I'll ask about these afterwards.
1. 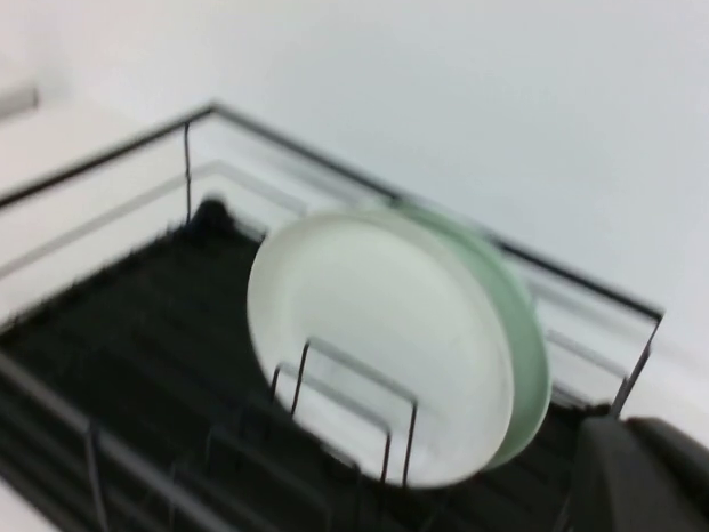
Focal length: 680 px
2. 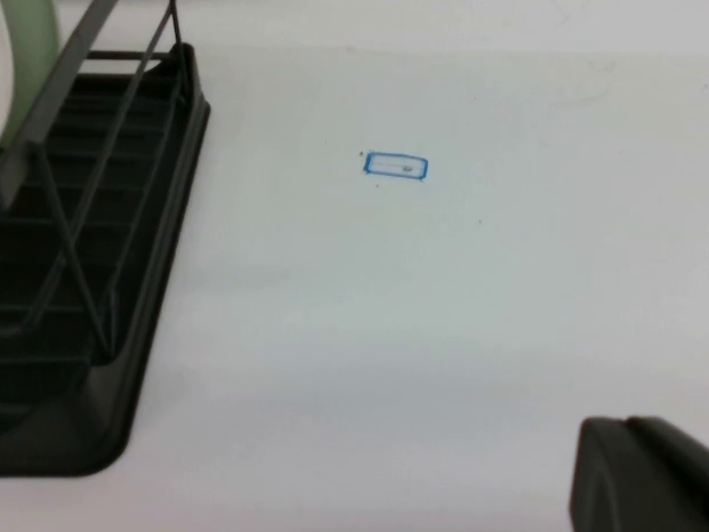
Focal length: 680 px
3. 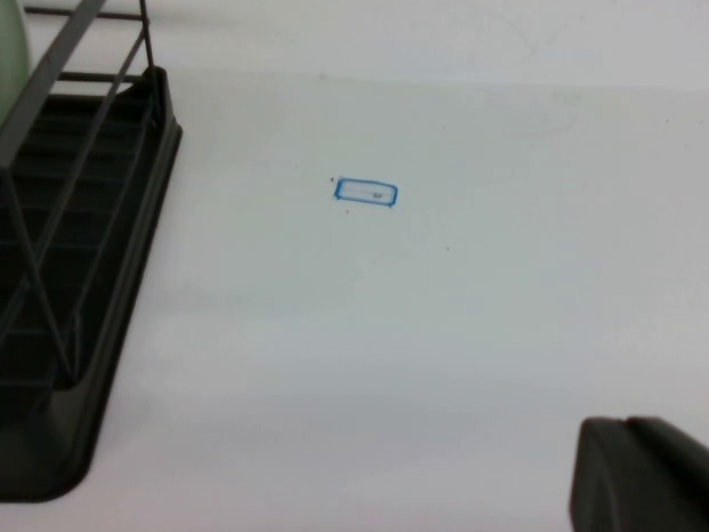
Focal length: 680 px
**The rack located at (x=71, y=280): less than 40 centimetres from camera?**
yes

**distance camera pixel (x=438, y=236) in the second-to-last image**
roughly 35.8 centimetres

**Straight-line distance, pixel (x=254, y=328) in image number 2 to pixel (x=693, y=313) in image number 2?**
roughly 20.7 centimetres

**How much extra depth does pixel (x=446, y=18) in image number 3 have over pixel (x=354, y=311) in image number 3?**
roughly 14.5 centimetres

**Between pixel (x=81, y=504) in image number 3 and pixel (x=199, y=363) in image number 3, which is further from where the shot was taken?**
pixel (x=199, y=363) in image number 3

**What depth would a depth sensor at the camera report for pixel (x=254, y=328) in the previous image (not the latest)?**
roughly 30.4 centimetres

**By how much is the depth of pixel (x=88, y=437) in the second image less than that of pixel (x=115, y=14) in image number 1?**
46.6 centimetres

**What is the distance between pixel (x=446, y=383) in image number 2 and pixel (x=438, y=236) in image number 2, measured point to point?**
roughly 9.4 centimetres

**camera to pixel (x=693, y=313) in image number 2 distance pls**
roughly 33.0 centimetres

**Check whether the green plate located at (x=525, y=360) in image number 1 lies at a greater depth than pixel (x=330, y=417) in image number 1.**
no

